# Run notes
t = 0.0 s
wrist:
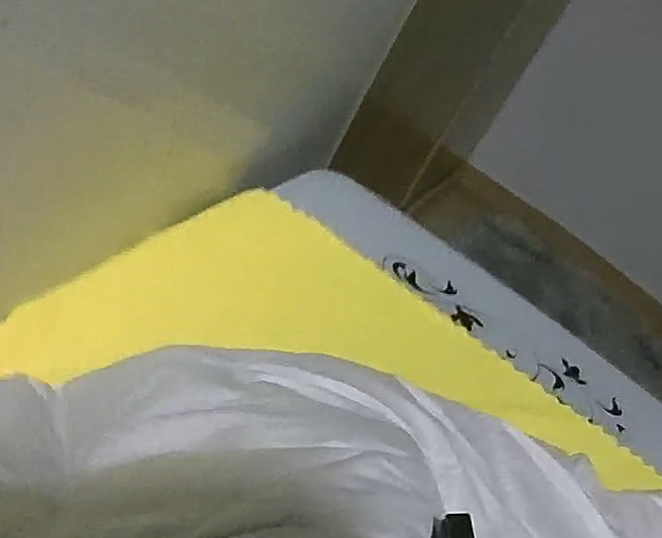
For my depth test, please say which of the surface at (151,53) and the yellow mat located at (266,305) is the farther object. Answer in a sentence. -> Of the surface at (151,53) and the yellow mat located at (266,305), the one with the larger depth is the yellow mat located at (266,305).
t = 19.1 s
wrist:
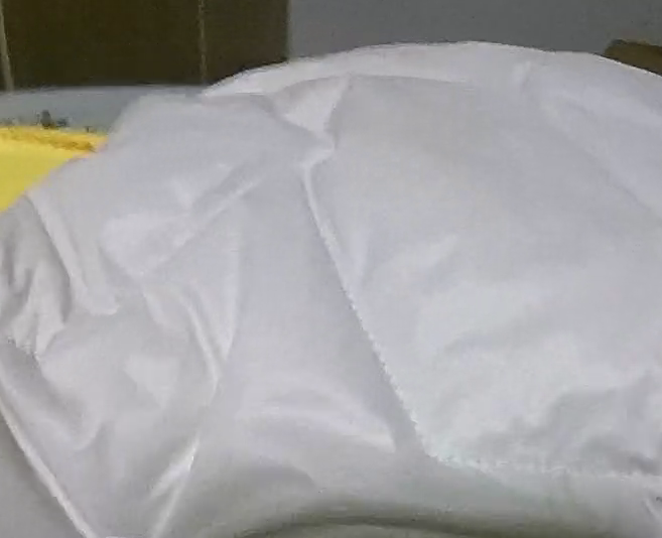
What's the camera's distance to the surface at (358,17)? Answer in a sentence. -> Relative to the camera, the surface at (358,17) sits at a depth of 181.1 cm.
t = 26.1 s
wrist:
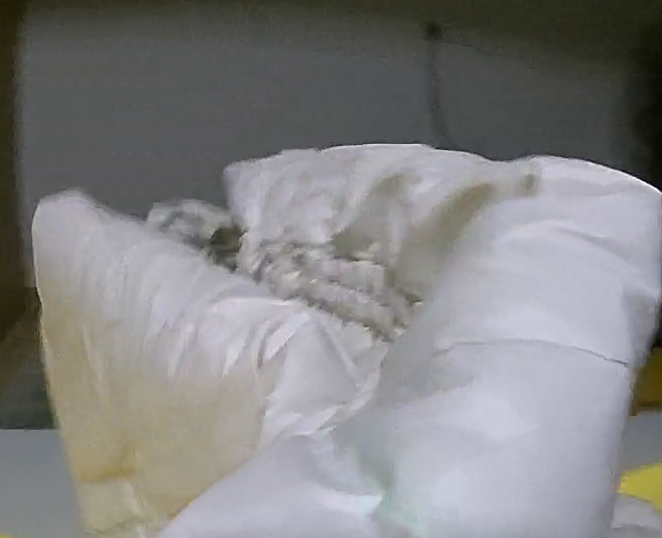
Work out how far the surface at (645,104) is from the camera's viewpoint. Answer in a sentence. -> The surface at (645,104) lies at roughly 190.0 cm from the camera.
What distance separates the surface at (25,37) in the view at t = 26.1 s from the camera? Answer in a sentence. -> The estimated depth of the surface at (25,37) in the view at t = 26.1 s from the camera is 163.7 cm.
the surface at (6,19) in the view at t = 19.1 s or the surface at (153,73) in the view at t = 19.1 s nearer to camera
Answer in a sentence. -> Weighing the surface at (6,19) in the view at t = 19.1 s against the surface at (153,73) in the view at t = 19.1 s for camera distance, the nearer is the surface at (6,19) in the view at t = 19.1 s.
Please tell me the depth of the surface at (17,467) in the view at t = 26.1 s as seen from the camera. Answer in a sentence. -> The range from the camera to the surface at (17,467) in the view at t = 26.1 s is 47.2 cm.
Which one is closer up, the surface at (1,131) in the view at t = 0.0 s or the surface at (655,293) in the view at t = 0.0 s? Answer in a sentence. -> Of the surface at (1,131) in the view at t = 0.0 s and the surface at (655,293) in the view at t = 0.0 s, the one in front from the camera's view is the surface at (1,131) in the view at t = 0.0 s.
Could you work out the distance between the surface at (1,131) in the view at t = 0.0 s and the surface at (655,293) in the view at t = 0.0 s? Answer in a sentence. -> The distance separating the surface at (1,131) in the view at t = 0.0 s and the surface at (655,293) in the view at t = 0.0 s is roughly 196.9 cm.
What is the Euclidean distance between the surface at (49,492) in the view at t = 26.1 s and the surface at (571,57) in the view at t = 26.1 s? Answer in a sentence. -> As the crow flies, the surface at (49,492) in the view at t = 26.1 s to the surface at (571,57) in the view at t = 26.1 s is 195.1 cm.
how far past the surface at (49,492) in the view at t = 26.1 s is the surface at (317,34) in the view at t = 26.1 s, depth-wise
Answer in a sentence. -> With the surface at (49,492) in the view at t = 26.1 s set to zero depth, the surface at (317,34) in the view at t = 26.1 s sits at 136.0 cm.
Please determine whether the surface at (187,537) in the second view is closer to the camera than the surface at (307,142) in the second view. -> Yes.
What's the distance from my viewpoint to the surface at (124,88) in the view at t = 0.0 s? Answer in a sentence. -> The distance between the lens and the surface at (124,88) in the view at t = 0.0 s is 25.1 cm.
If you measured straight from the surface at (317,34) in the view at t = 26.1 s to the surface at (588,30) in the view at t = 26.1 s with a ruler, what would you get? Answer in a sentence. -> Measured point to point, the surface at (317,34) in the view at t = 26.1 s and the surface at (588,30) in the view at t = 26.1 s are 87.7 cm apart.
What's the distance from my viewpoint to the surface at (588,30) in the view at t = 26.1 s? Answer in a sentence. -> Seen from the camera, the surface at (588,30) in the view at t = 26.1 s lies at a depth of 183.7 cm.
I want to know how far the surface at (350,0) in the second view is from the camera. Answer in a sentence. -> In camera coordinates, the surface at (350,0) in the second view has a depth of 178.2 cm.
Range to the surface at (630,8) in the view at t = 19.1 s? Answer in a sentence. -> The photo places the surface at (630,8) in the view at t = 19.1 s at a depth of 155.5 cm.
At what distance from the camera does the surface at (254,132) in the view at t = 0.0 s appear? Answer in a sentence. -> The range from the camera to the surface at (254,132) in the view at t = 0.0 s is 42.2 cm.
